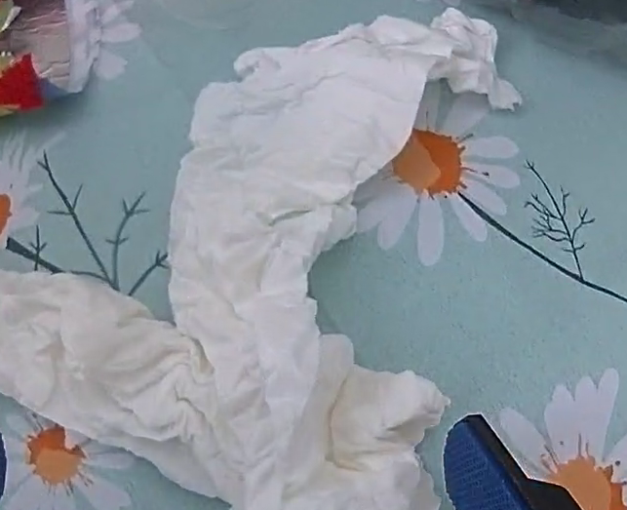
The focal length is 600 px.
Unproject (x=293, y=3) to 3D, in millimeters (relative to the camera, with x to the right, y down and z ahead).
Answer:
(-5, -89, 201)

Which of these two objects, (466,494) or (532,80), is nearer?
(466,494)

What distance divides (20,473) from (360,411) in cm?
8.7

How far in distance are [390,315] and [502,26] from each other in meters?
0.117

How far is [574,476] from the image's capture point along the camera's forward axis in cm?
13.6

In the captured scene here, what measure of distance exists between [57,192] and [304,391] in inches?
3.96

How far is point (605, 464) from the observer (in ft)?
0.449

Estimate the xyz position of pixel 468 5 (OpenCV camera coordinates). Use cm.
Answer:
(5.9, -9.0, 20.3)

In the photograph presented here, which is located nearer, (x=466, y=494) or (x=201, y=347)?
(x=466, y=494)

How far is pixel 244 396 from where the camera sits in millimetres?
121

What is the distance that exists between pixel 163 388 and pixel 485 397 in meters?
0.079

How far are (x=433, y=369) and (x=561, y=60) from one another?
0.396 ft

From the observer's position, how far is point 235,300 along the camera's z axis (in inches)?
5.16

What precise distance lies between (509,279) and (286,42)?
0.342ft

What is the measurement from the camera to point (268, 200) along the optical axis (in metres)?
0.144

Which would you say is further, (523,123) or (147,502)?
(523,123)

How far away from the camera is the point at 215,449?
12.2 centimetres

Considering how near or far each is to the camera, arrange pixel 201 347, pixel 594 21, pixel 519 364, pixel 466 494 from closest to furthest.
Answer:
pixel 466 494, pixel 201 347, pixel 519 364, pixel 594 21

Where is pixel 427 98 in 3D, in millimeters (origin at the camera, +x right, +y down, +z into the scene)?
(37, -49, 183)

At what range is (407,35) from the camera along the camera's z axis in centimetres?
17.1

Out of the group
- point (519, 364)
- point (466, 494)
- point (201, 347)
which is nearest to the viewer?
point (466, 494)

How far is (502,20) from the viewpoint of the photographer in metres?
0.199

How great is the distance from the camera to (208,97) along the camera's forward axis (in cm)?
16.9
